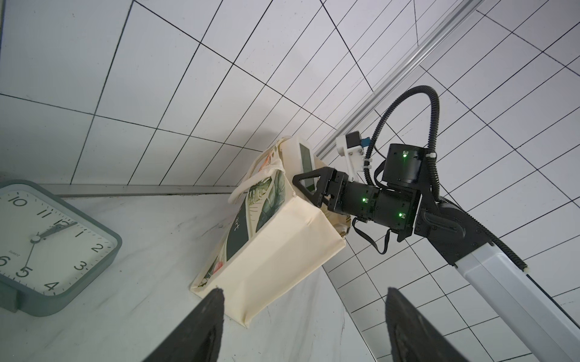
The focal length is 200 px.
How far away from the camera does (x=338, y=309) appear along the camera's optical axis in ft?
1.995

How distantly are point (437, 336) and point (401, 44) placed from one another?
2.172ft

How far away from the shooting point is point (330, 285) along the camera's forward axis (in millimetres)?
644

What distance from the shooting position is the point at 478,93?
20.81 inches

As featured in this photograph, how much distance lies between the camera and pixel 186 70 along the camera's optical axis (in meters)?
0.313

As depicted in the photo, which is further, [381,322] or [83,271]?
[381,322]

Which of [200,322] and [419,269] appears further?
[419,269]

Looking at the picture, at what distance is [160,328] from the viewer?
302mm

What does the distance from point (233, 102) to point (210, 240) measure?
279 mm

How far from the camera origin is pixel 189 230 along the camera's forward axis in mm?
427

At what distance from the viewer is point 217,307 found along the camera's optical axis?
0.087 metres

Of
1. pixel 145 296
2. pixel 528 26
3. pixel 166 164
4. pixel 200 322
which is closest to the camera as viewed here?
pixel 200 322

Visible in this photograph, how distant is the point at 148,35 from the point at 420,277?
765 mm

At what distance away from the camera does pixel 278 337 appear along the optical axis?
425 mm

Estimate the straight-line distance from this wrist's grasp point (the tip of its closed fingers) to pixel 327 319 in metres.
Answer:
0.556

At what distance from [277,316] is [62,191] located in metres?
0.439

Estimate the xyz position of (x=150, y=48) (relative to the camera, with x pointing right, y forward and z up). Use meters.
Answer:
(-0.197, 0.268, 0.165)

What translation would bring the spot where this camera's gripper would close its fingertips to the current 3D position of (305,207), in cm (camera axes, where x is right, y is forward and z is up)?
(0.9, 21.2, 1.4)

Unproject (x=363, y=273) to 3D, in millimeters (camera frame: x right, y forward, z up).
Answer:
(210, 674, -283)

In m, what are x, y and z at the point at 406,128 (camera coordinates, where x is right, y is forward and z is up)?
(0.323, 0.618, 0.151)

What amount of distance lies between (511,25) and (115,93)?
2.777 feet

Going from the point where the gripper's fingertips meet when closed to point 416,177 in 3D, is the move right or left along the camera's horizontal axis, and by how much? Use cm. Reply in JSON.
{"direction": "right", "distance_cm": 16.4}

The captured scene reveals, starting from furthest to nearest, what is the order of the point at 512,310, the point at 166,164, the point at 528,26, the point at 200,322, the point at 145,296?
the point at 528,26 → the point at 166,164 → the point at 145,296 → the point at 512,310 → the point at 200,322

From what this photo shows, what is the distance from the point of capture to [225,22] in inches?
11.47

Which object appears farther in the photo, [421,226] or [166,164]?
[166,164]

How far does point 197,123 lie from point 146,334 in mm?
327

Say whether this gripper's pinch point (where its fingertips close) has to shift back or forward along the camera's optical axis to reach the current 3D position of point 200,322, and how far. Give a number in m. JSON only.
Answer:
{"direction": "back", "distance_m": 0.022}
